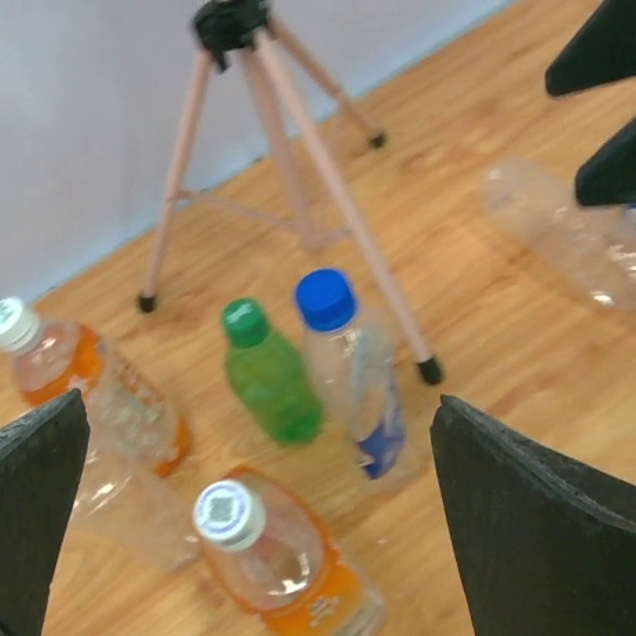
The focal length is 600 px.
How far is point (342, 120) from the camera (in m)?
0.745
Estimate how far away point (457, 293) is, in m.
0.553
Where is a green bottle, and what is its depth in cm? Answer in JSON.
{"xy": [265, 364], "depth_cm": 42.2}
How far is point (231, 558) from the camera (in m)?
0.296
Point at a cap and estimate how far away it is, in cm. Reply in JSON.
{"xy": [227, 508], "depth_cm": 28.3}
